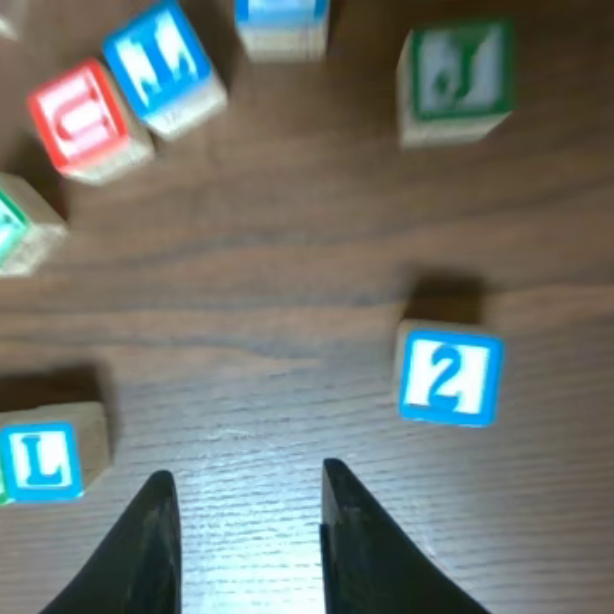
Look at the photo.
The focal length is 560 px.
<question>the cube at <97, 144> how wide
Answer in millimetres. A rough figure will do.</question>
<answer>about 32 mm</answer>
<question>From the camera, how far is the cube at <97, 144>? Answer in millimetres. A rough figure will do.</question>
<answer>about 197 mm</answer>
